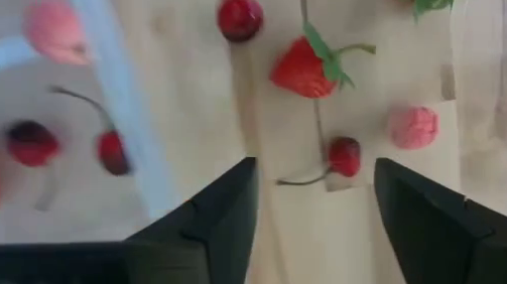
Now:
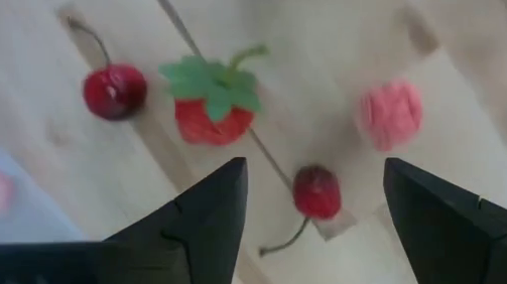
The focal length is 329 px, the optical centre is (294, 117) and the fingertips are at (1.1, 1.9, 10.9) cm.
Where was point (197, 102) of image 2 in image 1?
[319, 61]
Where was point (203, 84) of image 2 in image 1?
[322, 50]
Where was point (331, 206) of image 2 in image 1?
[353, 170]
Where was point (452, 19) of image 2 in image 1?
[468, 87]
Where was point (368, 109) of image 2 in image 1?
[409, 118]
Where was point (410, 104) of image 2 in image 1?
[434, 127]
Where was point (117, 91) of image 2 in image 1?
[252, 20]
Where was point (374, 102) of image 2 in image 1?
[415, 116]
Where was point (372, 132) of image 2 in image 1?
[405, 133]
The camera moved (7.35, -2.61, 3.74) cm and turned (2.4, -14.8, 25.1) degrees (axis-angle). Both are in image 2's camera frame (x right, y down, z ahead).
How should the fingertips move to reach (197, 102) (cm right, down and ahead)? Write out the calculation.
Match in image 1: (319, 61)
Lens distortion: small
Without the rotation = (319, 61) rotated by (-2.4, 14.8, -25.1) degrees = (380, 48)
Disparity in x = 380 - 197 = 183 px
Pixels from centre = 380 - 294 = 86 px
Depth = (focal length * move right - pixels from centre * move ahead) / disparity = (329 * 7.35 - 86 * 3.74) / 183 = (2418.15 - 321.64) / 183 = 2096.51 / 183 = 11.5 cm
Right of the camera = (x - centre x) * depth / focal length = (197 - 294) * 11.5 / 329 = -3.4 cm
Down from the camera = (y - centre y) * depth / focal length = (102 - 117) * 11.5 / 329 = -0.5 cm
Offset = (right, down, depth) - fingertips = (-3.4, -0.5, 11.5) - (1.1, 1.9, 10.9) = (-4.5, -2.4, 0.6) cm
Between the fingers? no
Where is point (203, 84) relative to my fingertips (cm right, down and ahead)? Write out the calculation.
Match in image 1: (322, 50)
Lens distortion: small
Without the rotation = (322, 50) rotated by (-2.4, 14.8, -25.1) degrees = (378, 37)
Disparity in x = 378 - 203 = 175 px
Pixels from centre = 378 - 294 = 84 px
Depth = (focal length * move right - pixels from centre * move ahead) / disparity = (329 * 7.35 - 84 * 3.74) / 175 = (2418.15 - 314.16) / 175 = 2103.99 / 175 = 12.0 cm
Right of the camera = (x - centre x) * depth / focal length = (203 - 294) * 12.0 / 329 = -3.3 cm
Down from the camera = (y - centre y) * depth / focal length = (84 - 117) * 12.0 / 329 = -1.2 cm
Offset = (right, down, depth) - fingertips = (-3.3, -1.2, 12.0) - (1.1, 1.9, 10.9) = (-4.4, -3.1, 1.1) cm
Between the fingers? no
